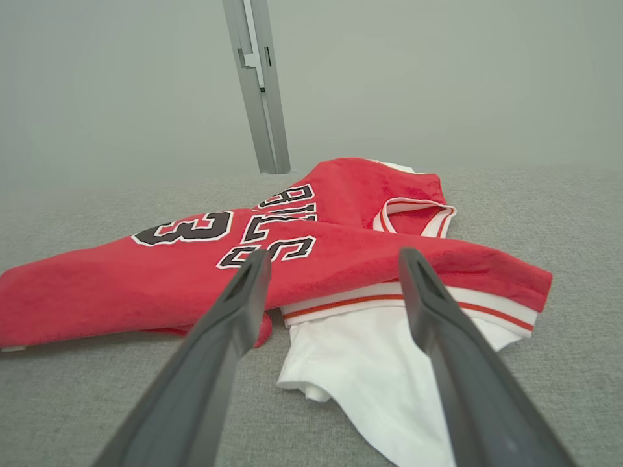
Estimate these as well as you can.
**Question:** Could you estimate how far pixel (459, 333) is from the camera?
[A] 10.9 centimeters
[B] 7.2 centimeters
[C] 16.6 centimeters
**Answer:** B

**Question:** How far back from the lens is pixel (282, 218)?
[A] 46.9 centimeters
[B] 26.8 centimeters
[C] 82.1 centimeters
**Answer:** B

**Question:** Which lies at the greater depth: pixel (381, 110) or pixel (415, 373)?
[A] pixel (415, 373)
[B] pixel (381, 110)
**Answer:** B

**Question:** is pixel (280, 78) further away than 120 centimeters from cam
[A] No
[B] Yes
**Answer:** A

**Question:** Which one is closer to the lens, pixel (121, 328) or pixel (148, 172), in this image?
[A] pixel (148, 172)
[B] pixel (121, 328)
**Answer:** B

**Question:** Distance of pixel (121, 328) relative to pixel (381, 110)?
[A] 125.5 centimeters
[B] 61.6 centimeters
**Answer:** B

